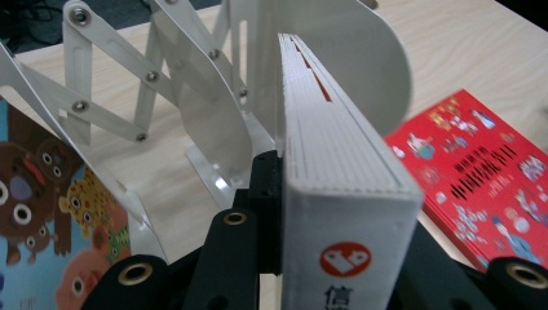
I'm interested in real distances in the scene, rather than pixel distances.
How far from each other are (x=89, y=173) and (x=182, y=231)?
0.277 ft

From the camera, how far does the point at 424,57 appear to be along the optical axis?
405mm

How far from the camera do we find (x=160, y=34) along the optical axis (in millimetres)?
169

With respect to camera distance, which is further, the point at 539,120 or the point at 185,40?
the point at 539,120

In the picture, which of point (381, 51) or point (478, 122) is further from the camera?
point (478, 122)

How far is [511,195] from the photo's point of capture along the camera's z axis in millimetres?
280

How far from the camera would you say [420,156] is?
0.29 m

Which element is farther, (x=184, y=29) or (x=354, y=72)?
(x=184, y=29)

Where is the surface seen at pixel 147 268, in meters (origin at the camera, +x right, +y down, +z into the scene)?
(-0.028, 0.025, 0.061)

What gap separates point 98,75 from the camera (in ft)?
1.05

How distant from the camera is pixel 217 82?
0.14 metres

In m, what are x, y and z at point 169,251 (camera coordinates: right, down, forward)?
(-0.085, 0.079, 0.229)

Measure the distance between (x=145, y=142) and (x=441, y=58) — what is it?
1.360 feet

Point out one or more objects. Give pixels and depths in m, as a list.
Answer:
- white book [343, 168]: 0.046 m

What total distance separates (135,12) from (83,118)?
64.36 inches

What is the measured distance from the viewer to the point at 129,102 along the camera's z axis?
0.31 meters

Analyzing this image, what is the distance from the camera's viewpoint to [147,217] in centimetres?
24.1
